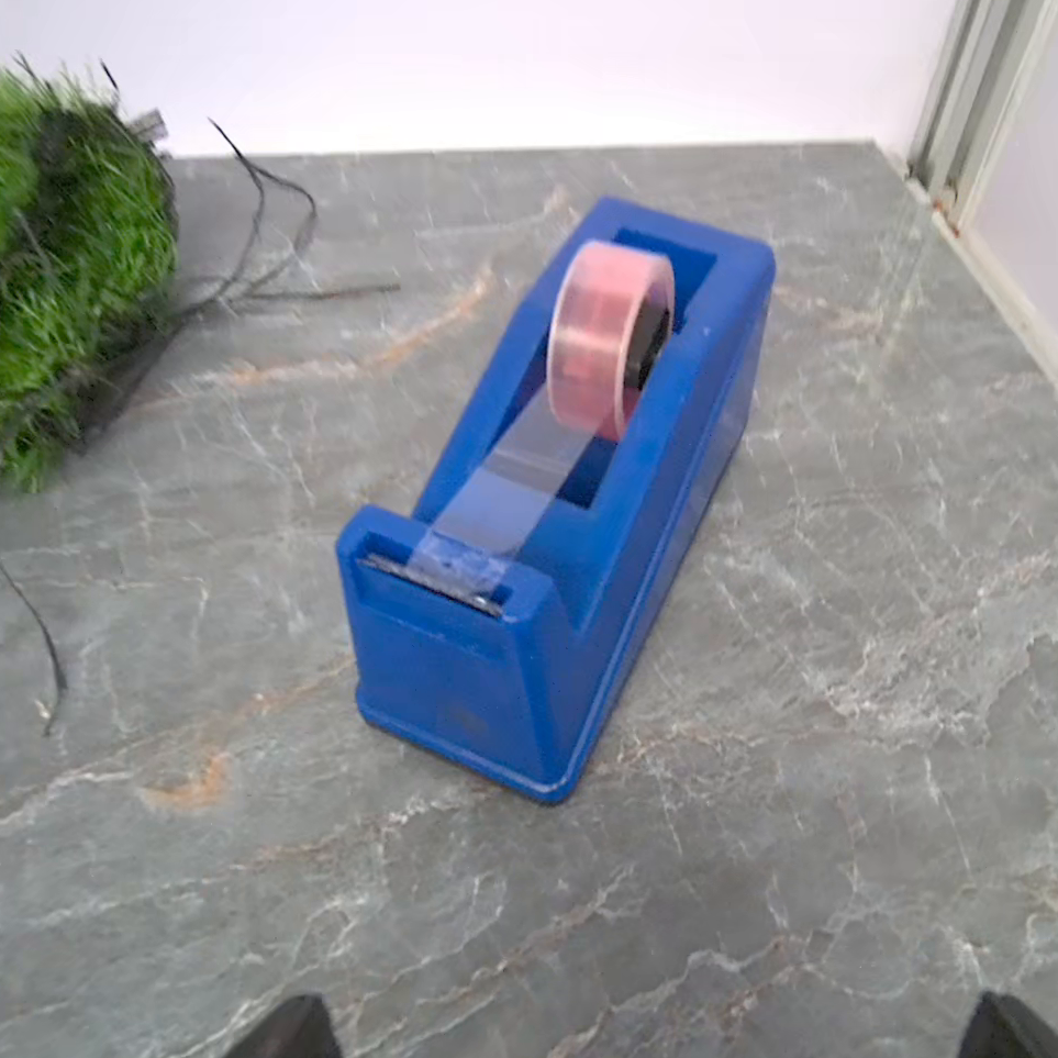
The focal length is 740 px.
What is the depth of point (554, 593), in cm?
14.8
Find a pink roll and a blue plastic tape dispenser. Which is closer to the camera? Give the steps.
Pink roll: pixel (612, 278), depth: about 18.1 cm
Blue plastic tape dispenser: pixel (510, 590), depth: about 14.5 cm
Depths: 14.5 < 18.1
Answer: blue plastic tape dispenser
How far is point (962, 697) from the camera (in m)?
0.216
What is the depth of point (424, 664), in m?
0.161
